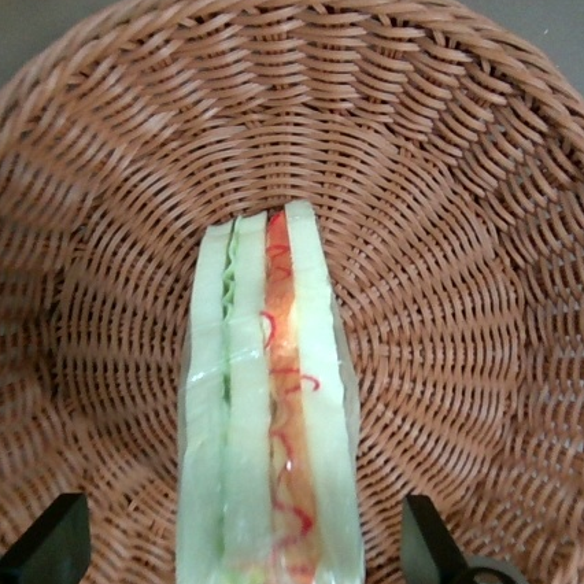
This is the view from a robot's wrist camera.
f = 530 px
camera to the sandwich at (x=263, y=433) distance pls
[1] 11.0 inches
[2] 36.2 inches
[3] 6.0 inches
[4] 19.9 inches
3

How far to go forward till I'm level with the reddish-brown wicker basket at (x=491, y=243)?
[1] 7.7 inches
[2] 3.6 inches
2

For alignment with the reddish-brown wicker basket at (x=491, y=243), how much vertical motion in the tool frame does the gripper need?
[1] up: 3.1 inches
[2] down: 3.1 inches
1

Is the reddish-brown wicker basket at (x=491, y=243) sitting left or right of the fingertips?
[1] right
[2] left
1

